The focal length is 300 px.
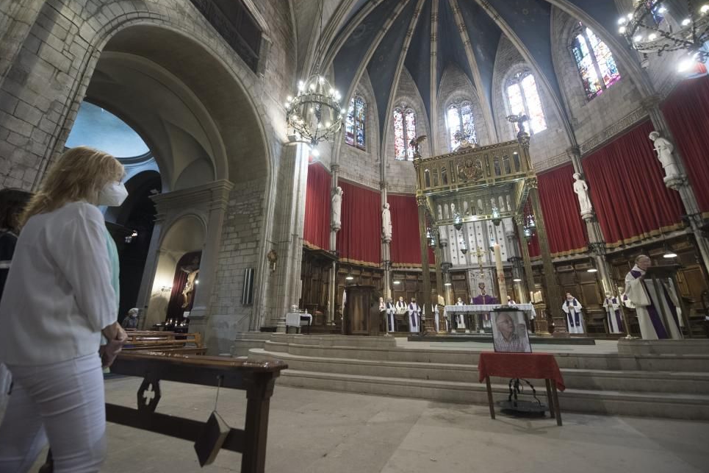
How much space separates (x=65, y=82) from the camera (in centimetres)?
433

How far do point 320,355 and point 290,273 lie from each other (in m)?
3.85

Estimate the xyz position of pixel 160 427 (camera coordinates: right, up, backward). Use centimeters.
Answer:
(-111, -109, -169)

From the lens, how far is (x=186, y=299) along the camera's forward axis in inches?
419

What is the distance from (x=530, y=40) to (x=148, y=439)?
19.1m

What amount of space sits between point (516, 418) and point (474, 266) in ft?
39.1

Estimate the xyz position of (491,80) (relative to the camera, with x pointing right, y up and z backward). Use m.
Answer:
(7.48, 8.52, -16.32)

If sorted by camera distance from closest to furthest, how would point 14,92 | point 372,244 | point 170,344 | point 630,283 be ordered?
point 14,92 < point 630,283 < point 170,344 < point 372,244

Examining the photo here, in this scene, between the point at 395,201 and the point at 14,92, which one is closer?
the point at 14,92

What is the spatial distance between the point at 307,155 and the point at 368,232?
5.75 metres

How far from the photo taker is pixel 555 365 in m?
2.90

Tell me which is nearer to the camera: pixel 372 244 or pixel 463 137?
pixel 463 137

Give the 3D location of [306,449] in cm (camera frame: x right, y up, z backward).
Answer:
(-36, -157, -220)

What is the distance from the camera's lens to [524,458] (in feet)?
6.80

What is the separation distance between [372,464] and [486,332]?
23.4 ft

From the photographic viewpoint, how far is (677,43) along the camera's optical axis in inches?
220

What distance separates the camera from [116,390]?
4.03 metres

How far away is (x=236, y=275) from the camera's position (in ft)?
28.9

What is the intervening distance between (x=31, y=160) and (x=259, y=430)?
5064mm

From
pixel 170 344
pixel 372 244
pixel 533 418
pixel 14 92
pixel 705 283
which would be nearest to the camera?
pixel 533 418

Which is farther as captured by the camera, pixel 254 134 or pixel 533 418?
pixel 254 134

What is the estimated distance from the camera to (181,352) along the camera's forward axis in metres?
6.73

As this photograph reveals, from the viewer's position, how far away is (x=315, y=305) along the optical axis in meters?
11.5
